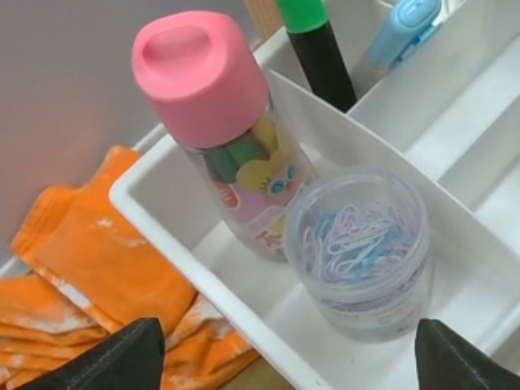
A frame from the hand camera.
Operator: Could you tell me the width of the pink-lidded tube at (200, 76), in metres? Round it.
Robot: around 0.04 m
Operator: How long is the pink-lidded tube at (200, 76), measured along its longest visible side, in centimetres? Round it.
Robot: around 9 cm
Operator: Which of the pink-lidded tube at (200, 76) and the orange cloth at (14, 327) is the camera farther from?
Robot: the orange cloth
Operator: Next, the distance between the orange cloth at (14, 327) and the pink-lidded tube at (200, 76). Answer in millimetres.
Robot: around 385 mm
